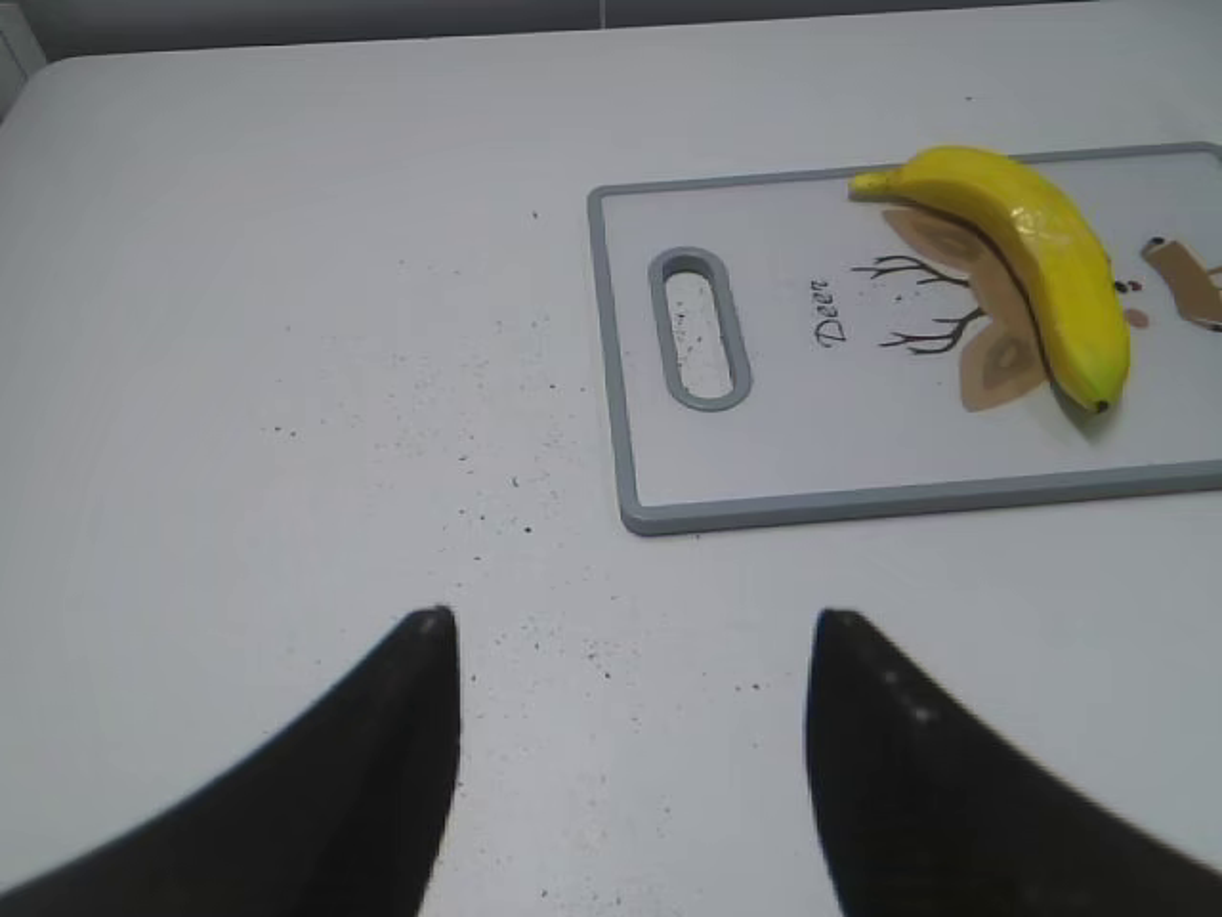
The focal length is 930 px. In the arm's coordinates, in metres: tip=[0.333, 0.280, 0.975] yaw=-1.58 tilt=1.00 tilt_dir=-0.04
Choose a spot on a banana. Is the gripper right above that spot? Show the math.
Banana: at (1045, 239)
Where the gripper would land: below the picture
Error right in the picture ~ 0.204 m
Error up in the picture ~ 0.294 m
Picture right, in the arm's axes = (cos(yaw), sin(yaw)) = (cos(-1.58), sin(-1.58)) = (-0.009, -1.000)
Picture up, in the arm's axes = (-sin(yaw), cos(yaw)) = (1.000, -0.009)
Move = error right * picture right + error up * picture up = 0.204 * (-0.009, -1.000) + 0.294 * (1.000, -0.009) = (0.292, -0.207) m
New position = tip + move = (0.333, 0.280) + (0.292, -0.207) = (0.625, 0.073) m
Length of the move = sqrt(0.292**2 + (-0.207)**2) = 0.358 m
Lined up (within 0.02 m)? 0.358 >= 0.02, so no
